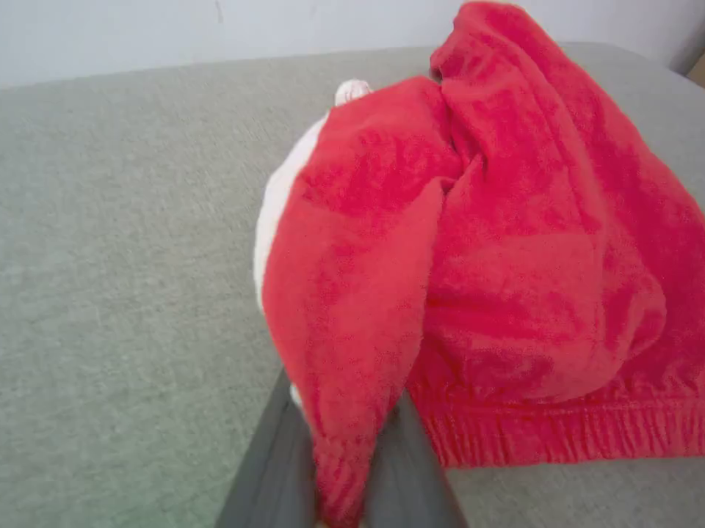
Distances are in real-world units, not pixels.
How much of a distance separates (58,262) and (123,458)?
0.087m

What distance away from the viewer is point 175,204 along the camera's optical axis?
17.0 centimetres

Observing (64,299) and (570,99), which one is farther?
(570,99)

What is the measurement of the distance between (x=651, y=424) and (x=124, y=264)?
0.203 meters

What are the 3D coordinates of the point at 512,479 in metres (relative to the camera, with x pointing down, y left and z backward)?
(0.069, -0.051, -0.115)

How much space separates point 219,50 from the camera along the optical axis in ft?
1.325

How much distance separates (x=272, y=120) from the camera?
22.9cm

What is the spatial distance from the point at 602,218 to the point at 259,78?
0.250m

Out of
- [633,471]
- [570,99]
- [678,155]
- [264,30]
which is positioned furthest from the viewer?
[264,30]

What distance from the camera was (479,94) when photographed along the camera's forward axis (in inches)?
6.54

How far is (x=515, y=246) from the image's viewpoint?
0.425 feet

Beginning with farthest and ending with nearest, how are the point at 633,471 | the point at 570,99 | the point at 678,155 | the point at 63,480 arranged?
the point at 678,155 > the point at 570,99 > the point at 633,471 > the point at 63,480

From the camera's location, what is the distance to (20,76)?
0.343 metres

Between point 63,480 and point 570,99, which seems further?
point 570,99

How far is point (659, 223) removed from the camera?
0.515 ft

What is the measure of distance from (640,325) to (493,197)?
0.237 feet

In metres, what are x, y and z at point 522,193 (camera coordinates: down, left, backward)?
(-0.028, -0.068, -0.144)

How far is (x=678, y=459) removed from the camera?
0.125m

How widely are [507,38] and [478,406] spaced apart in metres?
0.185

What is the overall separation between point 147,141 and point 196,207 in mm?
69

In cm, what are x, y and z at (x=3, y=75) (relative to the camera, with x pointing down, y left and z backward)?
(-18.7, 34.6, -33.7)

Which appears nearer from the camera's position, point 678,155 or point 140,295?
point 140,295

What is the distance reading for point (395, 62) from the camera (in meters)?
0.316
